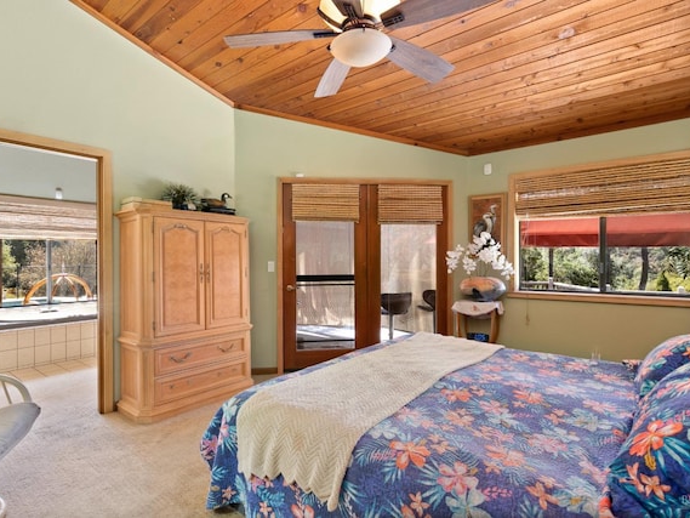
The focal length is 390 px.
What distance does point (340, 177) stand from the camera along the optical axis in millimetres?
4203

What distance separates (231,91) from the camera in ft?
11.9

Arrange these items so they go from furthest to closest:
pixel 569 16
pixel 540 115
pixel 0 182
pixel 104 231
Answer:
pixel 0 182, pixel 540 115, pixel 104 231, pixel 569 16

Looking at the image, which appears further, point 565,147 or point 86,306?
point 86,306

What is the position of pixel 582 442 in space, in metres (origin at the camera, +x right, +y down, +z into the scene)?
(0.79, 0.61, 1.31)

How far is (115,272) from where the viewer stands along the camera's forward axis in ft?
9.88

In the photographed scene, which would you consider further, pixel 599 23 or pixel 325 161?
pixel 325 161

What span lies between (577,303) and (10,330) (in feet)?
19.4

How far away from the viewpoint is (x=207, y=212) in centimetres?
323

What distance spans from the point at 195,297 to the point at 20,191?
351cm

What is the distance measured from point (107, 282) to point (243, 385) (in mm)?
1413

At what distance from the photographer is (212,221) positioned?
3.23 m

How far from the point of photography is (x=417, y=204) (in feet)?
14.6

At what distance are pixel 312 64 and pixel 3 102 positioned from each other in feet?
6.78

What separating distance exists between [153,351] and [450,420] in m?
2.26

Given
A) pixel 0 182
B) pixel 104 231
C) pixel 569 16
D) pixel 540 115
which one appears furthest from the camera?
pixel 0 182

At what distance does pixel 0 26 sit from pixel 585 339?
538cm

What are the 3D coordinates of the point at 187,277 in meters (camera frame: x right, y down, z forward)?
(-1.25, 0.14, 3.04)

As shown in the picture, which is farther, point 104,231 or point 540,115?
point 540,115

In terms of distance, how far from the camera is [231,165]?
153 inches

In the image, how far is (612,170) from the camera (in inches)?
152

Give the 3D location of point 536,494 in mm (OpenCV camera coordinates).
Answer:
(499, 614, 1026)

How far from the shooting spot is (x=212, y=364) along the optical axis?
10.5 feet
